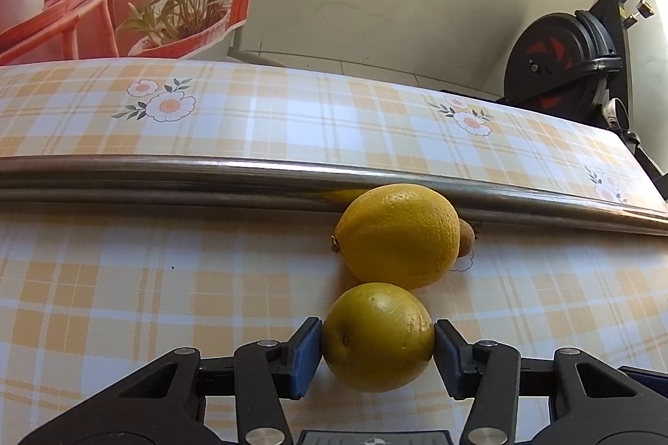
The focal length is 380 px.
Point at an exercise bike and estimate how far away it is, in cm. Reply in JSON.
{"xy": [564, 58], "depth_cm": 97.1}
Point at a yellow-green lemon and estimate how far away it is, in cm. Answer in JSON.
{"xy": [377, 336], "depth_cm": 13.1}
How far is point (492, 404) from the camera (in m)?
0.070
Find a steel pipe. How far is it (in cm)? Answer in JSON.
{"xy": [180, 178], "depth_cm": 17.7}
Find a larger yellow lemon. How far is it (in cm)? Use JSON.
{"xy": [397, 236], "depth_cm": 17.1}
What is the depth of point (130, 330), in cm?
14.6
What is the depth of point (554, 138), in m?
0.388
